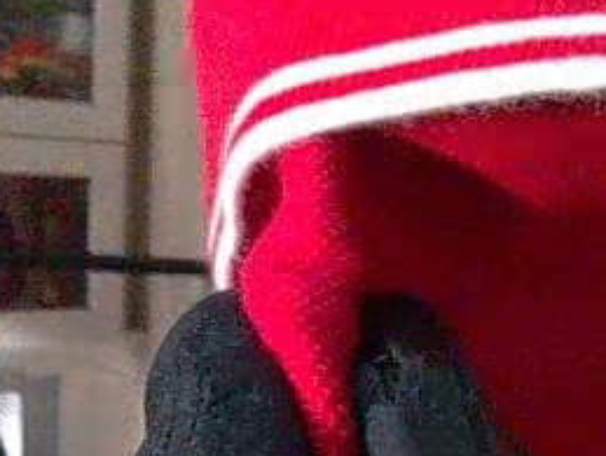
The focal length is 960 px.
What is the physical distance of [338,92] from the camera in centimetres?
7.6

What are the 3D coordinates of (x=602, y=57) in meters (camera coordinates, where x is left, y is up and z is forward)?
(-0.021, 0.012, 0.070)

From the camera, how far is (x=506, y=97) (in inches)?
2.84

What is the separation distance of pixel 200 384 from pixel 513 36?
0.035 m

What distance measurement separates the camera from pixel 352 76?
0.250 ft

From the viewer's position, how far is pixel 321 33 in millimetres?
79

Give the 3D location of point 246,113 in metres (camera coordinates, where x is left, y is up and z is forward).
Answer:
(0.005, 0.010, 0.081)

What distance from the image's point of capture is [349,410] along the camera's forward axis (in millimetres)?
70

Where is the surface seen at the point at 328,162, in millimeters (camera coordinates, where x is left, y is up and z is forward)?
(-2, 6, 83)

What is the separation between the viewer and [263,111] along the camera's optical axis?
79 millimetres

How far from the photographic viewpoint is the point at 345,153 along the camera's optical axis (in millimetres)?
85

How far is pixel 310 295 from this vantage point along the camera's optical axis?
0.075 metres

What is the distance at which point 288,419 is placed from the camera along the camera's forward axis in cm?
6.7
